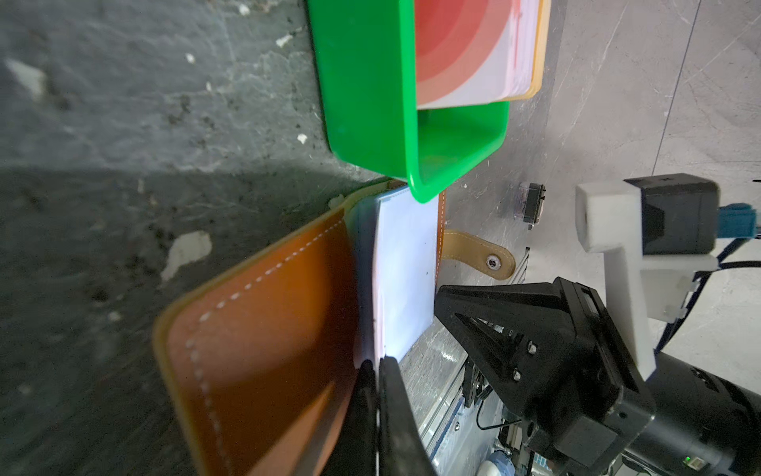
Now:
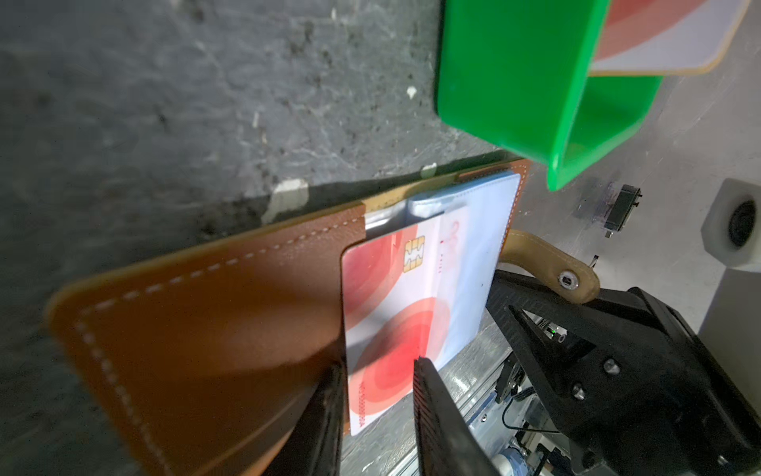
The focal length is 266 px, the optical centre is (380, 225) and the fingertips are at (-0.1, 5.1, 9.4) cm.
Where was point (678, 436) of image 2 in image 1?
[578, 390]
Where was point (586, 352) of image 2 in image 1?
[520, 340]
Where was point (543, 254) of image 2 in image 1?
[472, 245]
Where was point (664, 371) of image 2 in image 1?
[563, 343]
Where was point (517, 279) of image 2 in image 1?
[458, 290]
